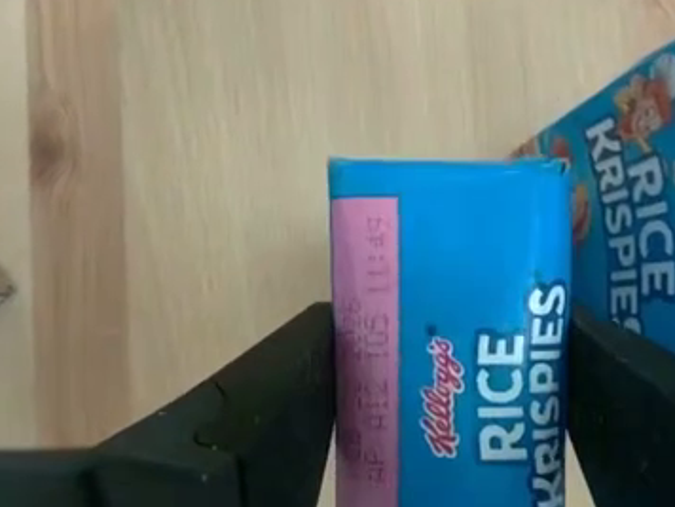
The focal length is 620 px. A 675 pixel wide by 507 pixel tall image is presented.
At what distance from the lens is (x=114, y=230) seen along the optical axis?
261 millimetres

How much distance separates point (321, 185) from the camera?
22.5 cm

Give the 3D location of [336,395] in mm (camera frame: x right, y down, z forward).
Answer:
(0, 21, 94)

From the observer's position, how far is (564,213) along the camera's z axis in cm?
8.5

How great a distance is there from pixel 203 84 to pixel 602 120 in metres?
0.141

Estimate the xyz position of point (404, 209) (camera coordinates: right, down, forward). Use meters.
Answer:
(0.010, -0.006, 0.086)

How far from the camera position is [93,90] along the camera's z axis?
10.43 inches

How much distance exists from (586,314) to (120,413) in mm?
211

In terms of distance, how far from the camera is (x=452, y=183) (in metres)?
0.085

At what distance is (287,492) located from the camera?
0.241 feet

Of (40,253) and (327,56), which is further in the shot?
(40,253)

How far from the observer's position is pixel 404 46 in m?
0.228

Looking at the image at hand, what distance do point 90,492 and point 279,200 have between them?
19.0 centimetres

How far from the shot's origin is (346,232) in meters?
0.090

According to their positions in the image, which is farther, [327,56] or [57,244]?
[57,244]

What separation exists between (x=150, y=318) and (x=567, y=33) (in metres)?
0.191

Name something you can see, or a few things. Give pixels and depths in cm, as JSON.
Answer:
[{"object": "shelf", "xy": [222, 107], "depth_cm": 22.3}]

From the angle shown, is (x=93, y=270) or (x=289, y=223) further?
(x=93, y=270)
